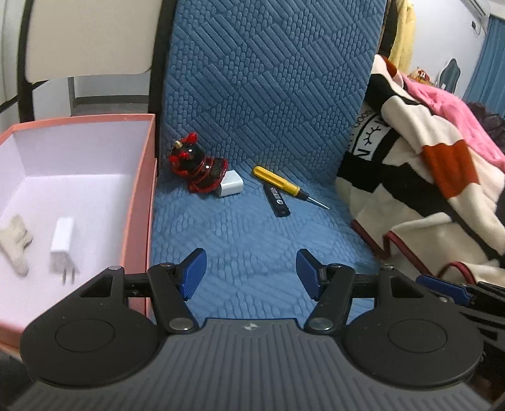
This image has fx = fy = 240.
1. Suppose a robot labels objects in order along a horizontal pass, and the white plug adapter at (63, 246) gets an earlier label than the yellow screwdriver at (281, 181). Did it start at the left or right?
(A) right
(B) left
B
2. To shift a zoomed-in viewing window from the black flat stick at (276, 199) over to the white plug adapter at (63, 246), would the window move right or left?
(A) right
(B) left
B
3. Scanning this photo from top to bottom, which do you reach first, the yellow screwdriver at (281, 181) or the white plug adapter at (63, 246)?
(A) the yellow screwdriver
(B) the white plug adapter
A
4. Suppose the wrist-camera picture is spun 180 degrees. Of the white plug adapter at (63, 246) or the white charger cube at (232, 183), which ends up closer to the image's bottom?
(A) the white plug adapter
(B) the white charger cube
B
5. Would a student be correct in claiming the camera is closer to the black flat stick at (276, 199) than to the white plug adapter at (63, 246)?
(A) no
(B) yes
A
